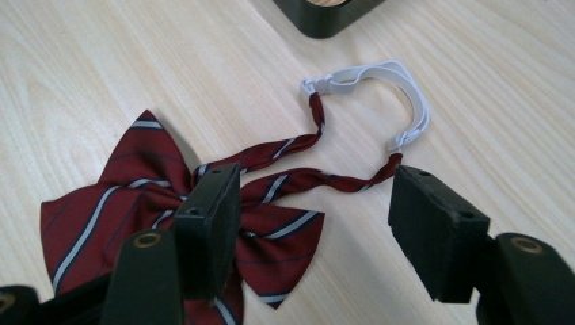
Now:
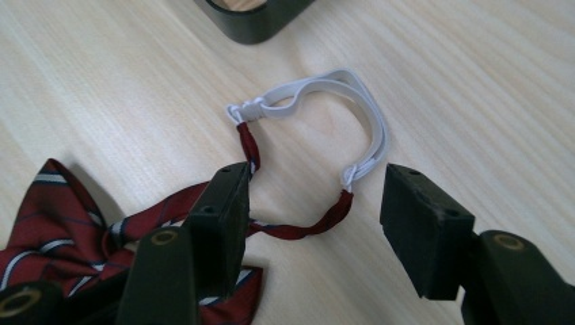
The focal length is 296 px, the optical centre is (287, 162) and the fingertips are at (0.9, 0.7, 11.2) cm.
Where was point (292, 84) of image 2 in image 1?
[354, 68]
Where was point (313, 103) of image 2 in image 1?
[367, 87]
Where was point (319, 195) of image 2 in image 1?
[369, 159]
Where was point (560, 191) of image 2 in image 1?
[561, 170]
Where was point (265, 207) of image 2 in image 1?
[324, 166]
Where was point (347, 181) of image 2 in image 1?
[398, 144]
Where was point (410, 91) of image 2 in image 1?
[443, 84]
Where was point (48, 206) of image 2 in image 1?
[141, 148]
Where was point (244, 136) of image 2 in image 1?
[316, 102]
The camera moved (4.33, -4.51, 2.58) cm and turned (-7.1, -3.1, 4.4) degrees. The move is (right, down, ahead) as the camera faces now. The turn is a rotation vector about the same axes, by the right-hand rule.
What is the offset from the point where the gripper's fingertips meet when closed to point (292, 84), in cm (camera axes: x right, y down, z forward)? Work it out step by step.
Match in image 1: (354, 68)
Lens distortion: small
Corrected for the turn = (354, 68) rotated by (7.1, 3.1, -4.4) degrees = (366, 18)
Shift in x = 366 - 292 = 74 px
Pixels from centre = 366 - 287 = 79 px
Depth = (focal length × move right - pixels from centre × move ahead) / shift = (296 × 4.33 - 79 × 2.58) / 74 = (1281.68 - 203.82) / 74 = 1077.86 / 74 = 14.6 cm
Right of the camera = (x - centre x) × depth / focal length = (292 - 287) × 14.6 / 296 = 0.2 cm
Down from the camera = (y - centre y) × depth / focal length = (84 - 162) × 14.6 / 296 = -3.8 cm
From the fingertips = (right, down, depth) - fingertips = (0.2, -3.8, 14.6) - (0.9, 0.7, 11.2) = (-0.7, -4.5, 3.4) cm
Between the fingers? no
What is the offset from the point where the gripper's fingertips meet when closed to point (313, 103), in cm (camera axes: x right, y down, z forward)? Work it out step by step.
Match in image 1: (367, 87)
Lens distortion: small
Corrected for the turn = (367, 87) rotated by (7.1, 3.1, -4.4) degrees = (380, 38)
Shift in x = 380 - 313 = 67 px
Pixels from centre = 380 - 287 = 93 px
Depth = (focal length × move right - pixels from centre × move ahead) / shift = (296 × 4.33 - 93 × 2.58) / 67 = (1281.68 - 239.94) / 67 = 1041.74 / 67 = 15.5 cm
Right of the camera = (x - centre x) × depth / focal length = (313 - 287) × 15.5 / 296 = 1.4 cm
Down from the camera = (y - centre y) × depth / focal length = (103 - 162) × 15.5 / 296 = -3.1 cm
From the fingertips = (right, down, depth) - fingertips = (1.4, -3.1, 15.5) - (0.9, 0.7, 11.2) = (0.5, -3.8, 4.3) cm
Between the fingers? no
